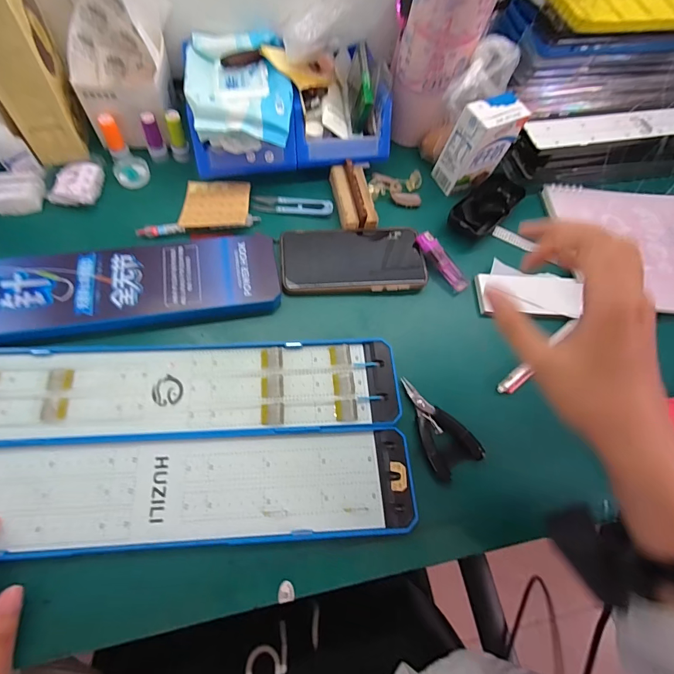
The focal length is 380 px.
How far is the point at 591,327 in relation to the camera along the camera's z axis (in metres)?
0.245

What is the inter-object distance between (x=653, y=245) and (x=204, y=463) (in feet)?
1.983

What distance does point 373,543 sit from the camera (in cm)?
34.6

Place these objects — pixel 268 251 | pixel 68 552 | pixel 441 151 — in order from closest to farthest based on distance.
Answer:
pixel 68 552 < pixel 268 251 < pixel 441 151

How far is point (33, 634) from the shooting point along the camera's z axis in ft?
0.943

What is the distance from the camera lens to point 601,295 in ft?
0.792

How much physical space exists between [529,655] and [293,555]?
1.365 ft

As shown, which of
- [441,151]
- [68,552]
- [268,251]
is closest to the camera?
[68,552]

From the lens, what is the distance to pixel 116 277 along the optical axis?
14.75 inches

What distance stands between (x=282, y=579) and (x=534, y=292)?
366 mm

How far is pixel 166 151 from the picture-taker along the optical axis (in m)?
0.472

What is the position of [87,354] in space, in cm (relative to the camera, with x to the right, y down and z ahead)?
(-25.3, 1.7, 36.3)

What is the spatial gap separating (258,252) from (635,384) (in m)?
0.336

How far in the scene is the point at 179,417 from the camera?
354 mm

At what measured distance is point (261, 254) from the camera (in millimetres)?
415

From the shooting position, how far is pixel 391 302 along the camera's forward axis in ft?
1.451

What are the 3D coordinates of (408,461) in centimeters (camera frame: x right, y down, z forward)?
(6.2, 11.3, 36.7)

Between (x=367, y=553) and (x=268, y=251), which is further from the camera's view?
(x=268, y=251)

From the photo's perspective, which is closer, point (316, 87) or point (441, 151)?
point (316, 87)

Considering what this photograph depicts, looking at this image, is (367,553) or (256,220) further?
(256,220)

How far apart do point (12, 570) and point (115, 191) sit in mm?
412

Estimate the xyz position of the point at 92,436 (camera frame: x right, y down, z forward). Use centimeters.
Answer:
(-22.7, 9.1, 33.7)

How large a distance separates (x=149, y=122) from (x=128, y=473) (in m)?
0.396
